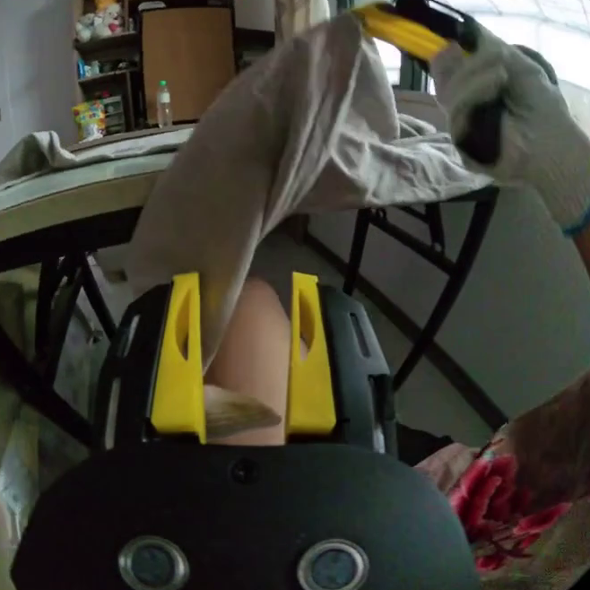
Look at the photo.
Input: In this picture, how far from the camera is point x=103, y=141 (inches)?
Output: About 32.7 in from the camera.
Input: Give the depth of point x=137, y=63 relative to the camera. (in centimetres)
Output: Point x=137, y=63 sits about 82.5 cm away.
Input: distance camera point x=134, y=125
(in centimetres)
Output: Depth: 105.1 cm.
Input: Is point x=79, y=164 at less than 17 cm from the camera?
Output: No
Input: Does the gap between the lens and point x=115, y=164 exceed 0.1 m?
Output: Yes
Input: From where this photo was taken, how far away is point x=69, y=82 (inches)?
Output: Depth: 30.1 in.
